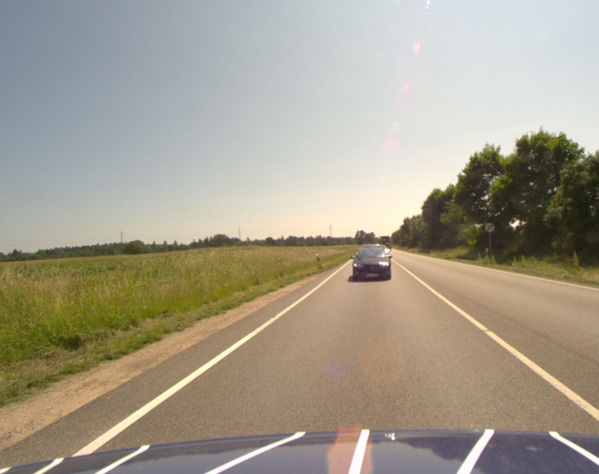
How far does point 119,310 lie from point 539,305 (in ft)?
33.2

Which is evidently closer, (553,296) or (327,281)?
(553,296)

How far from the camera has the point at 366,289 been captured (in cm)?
1306

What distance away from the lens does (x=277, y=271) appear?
20.3 meters

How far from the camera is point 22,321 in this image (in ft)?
26.1

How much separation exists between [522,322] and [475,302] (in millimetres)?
2578

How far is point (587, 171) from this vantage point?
18.1 metres

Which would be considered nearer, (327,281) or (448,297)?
(448,297)

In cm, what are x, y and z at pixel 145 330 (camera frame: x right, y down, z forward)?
(-338, 215, 916)

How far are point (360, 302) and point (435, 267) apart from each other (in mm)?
13384

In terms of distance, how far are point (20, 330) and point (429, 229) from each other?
6105 centimetres

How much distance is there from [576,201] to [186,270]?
20.9m

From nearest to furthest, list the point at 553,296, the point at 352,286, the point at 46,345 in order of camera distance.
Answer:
the point at 46,345
the point at 553,296
the point at 352,286

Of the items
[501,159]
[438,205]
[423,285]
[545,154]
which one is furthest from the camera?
[438,205]

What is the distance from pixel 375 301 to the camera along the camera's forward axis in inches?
406

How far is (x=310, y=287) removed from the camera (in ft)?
48.1

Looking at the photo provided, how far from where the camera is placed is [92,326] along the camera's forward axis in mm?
8699

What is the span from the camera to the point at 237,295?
14614mm

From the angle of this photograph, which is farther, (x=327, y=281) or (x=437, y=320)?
(x=327, y=281)

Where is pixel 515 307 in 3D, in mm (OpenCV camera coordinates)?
(5314, 1731, 8118)

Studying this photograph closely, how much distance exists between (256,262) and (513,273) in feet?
50.6

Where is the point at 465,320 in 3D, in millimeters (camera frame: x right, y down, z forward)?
(3490, 1738, 7111)

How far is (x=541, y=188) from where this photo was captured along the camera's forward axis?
24.3 metres
